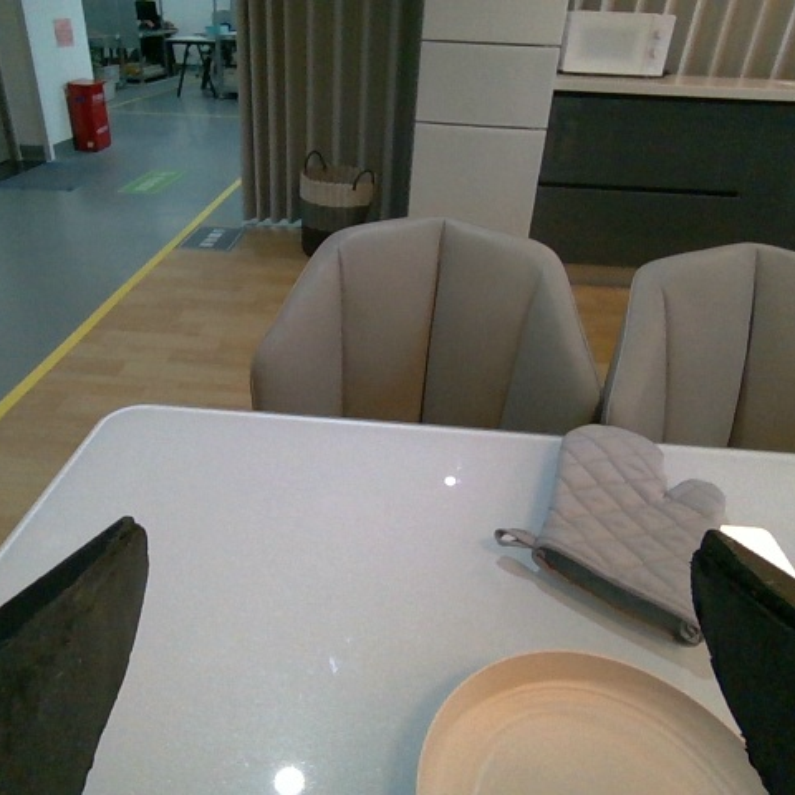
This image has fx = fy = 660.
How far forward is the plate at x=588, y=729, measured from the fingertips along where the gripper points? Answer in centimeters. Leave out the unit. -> 19.5
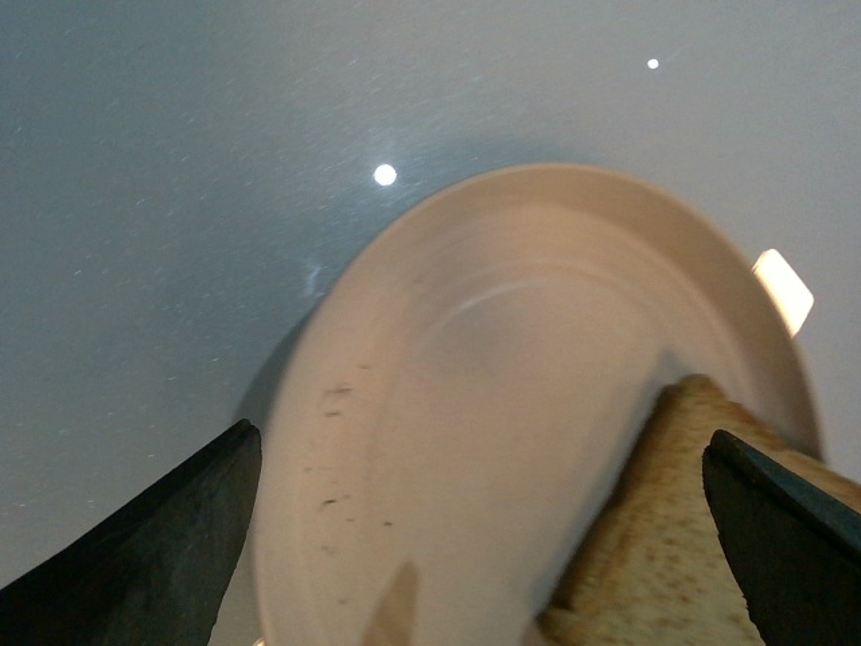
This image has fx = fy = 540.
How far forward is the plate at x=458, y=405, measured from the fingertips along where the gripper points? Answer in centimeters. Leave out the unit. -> 6.8
